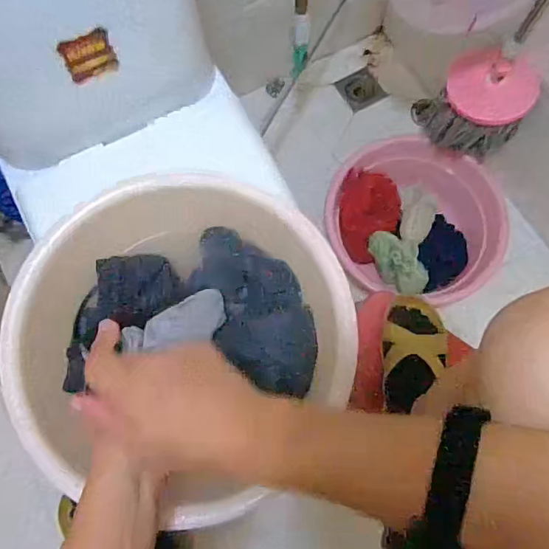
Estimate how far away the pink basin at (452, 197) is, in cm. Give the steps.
Edge pixels: (324, 221), (508, 221)
Physical size: about 39.9 cm
Size in pixels = 508 - 324 = 184 px
Focal length: about 480 px
Distance from the camera = focal length * physical size / size in pixels = 480 * 39.9 / 184 = 104.1 cm
